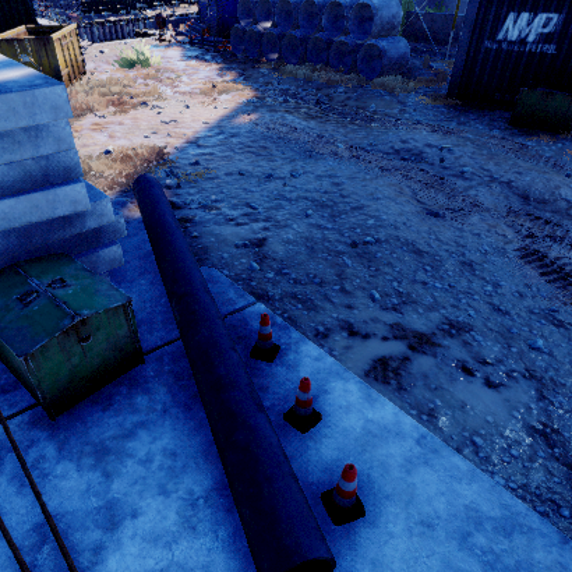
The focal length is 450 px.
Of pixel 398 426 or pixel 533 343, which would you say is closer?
pixel 398 426

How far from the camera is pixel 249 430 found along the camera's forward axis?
3.29 metres

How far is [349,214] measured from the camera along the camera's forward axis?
7.24 metres

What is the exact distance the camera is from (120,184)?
814 centimetres

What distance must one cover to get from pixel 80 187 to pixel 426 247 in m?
4.57

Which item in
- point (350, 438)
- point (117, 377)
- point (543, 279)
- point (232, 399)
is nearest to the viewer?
point (232, 399)

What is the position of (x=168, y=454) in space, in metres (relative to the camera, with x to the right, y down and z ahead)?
(-1.01, 1.43, 3.61)

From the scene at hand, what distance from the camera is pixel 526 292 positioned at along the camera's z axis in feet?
18.9

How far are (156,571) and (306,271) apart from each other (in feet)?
13.2

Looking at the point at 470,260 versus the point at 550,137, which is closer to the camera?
the point at 470,260

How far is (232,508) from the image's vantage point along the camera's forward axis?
10.7ft

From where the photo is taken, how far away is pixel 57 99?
419 cm

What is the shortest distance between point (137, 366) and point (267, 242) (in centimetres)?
285

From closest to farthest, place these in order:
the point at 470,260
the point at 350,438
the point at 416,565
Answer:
the point at 416,565
the point at 350,438
the point at 470,260

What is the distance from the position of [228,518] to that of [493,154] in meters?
8.82

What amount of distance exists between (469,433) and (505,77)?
1114 centimetres

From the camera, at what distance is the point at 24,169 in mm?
4274

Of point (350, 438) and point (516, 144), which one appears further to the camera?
point (516, 144)

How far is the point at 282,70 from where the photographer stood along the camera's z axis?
16841 mm

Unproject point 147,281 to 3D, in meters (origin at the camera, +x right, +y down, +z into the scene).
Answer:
(-1.84, -0.05, 5.73)

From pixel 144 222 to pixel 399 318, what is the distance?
3.83 metres

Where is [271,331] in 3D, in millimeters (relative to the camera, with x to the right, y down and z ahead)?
(-167, 475, 4546)

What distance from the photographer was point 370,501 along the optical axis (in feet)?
11.1
